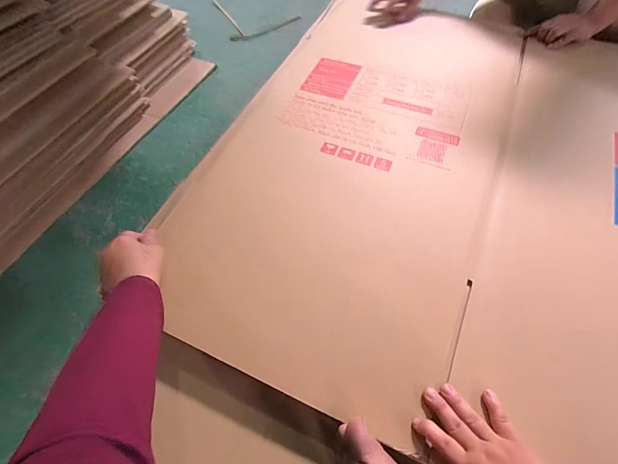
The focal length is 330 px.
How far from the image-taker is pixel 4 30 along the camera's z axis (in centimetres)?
54.0

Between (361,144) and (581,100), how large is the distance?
1.490ft

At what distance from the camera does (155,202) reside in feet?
2.10

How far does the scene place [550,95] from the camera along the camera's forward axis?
65.1cm

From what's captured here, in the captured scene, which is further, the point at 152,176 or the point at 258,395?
the point at 152,176

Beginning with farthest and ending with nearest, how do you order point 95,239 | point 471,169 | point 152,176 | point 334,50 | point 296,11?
point 296,11, point 334,50, point 152,176, point 95,239, point 471,169

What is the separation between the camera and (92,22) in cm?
65.4

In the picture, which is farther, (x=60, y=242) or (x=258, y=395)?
(x=60, y=242)

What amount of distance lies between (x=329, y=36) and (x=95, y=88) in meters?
0.53

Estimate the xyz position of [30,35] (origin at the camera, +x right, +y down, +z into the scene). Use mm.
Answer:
(-486, -342, 574)

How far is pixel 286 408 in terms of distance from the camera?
0.45 m

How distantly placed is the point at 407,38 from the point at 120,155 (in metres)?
0.70

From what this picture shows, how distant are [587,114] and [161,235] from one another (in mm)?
797

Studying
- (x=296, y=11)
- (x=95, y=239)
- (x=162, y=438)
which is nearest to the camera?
(x=162, y=438)

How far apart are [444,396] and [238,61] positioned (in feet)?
2.97

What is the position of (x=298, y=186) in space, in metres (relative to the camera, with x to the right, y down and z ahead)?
(-0.017, -0.077, 0.553)

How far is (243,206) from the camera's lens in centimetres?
52.4

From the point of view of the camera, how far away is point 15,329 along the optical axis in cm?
54.1

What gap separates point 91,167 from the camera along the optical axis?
681mm

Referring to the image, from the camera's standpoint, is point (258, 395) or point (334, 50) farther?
point (334, 50)

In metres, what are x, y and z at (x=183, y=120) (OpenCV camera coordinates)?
(-0.291, -0.258, 0.756)

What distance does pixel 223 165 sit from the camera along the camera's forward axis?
0.56 m

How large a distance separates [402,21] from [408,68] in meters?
0.18
